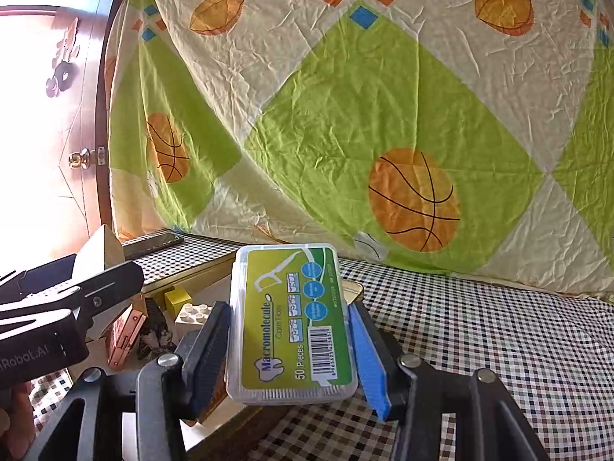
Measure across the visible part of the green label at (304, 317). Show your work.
Real size ≈ 4.2 cm
Edges: (243, 318), (343, 317)
Size in pixels = √((343 − 243)² + (318 − 317)²) = 100 px
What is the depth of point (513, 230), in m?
0.32
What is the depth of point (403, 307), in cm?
33.7
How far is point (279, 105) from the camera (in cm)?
41.9
